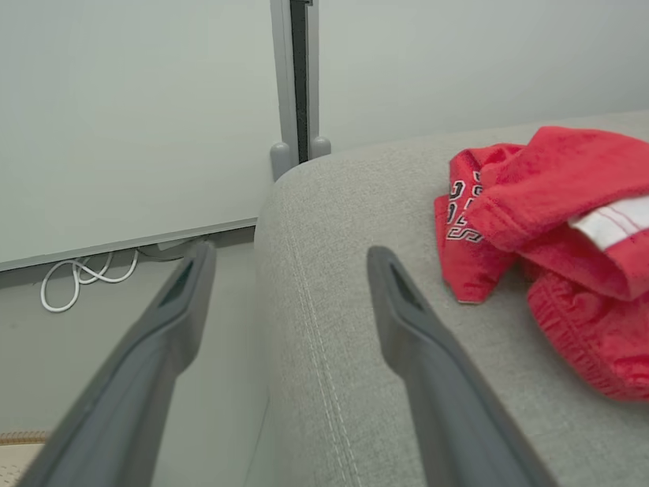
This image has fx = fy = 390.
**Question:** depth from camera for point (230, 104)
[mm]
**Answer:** Roughly 647 mm.

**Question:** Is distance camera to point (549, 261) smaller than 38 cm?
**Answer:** Yes.

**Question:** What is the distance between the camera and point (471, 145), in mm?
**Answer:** Roughly 426 mm.

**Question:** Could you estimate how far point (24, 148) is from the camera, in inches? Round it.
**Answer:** Roughly 23 in.

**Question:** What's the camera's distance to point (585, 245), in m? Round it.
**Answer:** Roughly 0.19 m.

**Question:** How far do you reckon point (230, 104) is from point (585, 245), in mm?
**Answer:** Roughly 591 mm.

